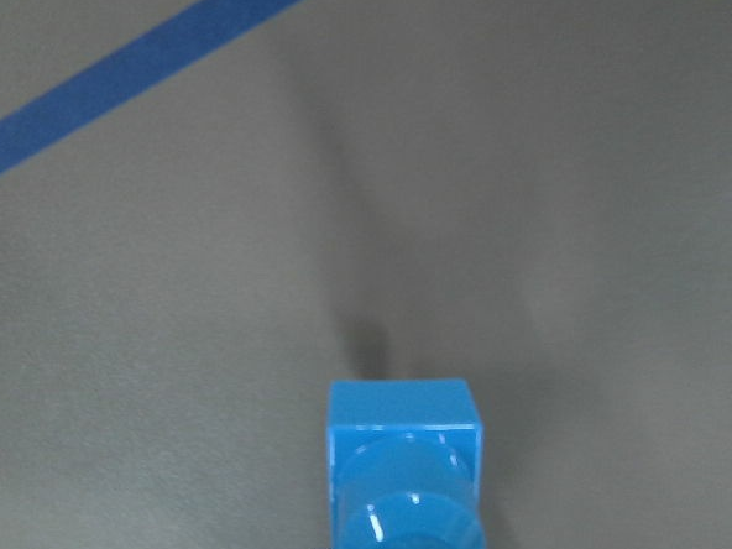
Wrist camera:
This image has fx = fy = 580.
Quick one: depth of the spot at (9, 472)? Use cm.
Somewhere near 16.6 centimetres.
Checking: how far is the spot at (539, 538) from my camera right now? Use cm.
It's about 17.7 centimetres away.
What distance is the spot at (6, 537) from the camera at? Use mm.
It's 174 millimetres away.
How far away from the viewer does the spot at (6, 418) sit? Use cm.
16.1 centimetres, roughly.
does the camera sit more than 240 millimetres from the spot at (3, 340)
no
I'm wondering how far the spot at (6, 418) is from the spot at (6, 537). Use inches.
Approximately 1.7 inches.
